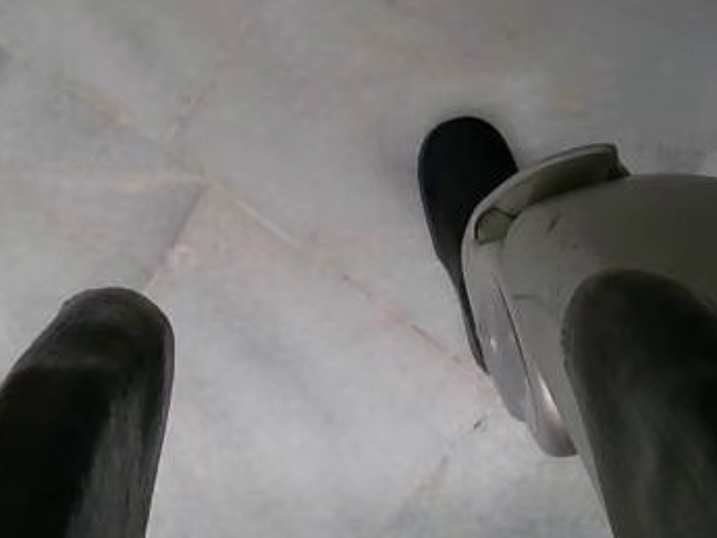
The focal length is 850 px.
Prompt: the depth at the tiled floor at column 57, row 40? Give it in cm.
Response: 59.7

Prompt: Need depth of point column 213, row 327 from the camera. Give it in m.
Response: 0.635

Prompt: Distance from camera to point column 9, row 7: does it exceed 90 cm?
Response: No

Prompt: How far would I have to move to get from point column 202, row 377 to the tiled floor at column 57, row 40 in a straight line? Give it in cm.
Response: 26.7

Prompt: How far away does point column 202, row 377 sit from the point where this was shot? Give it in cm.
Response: 64.2

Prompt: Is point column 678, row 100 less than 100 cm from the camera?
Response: Yes

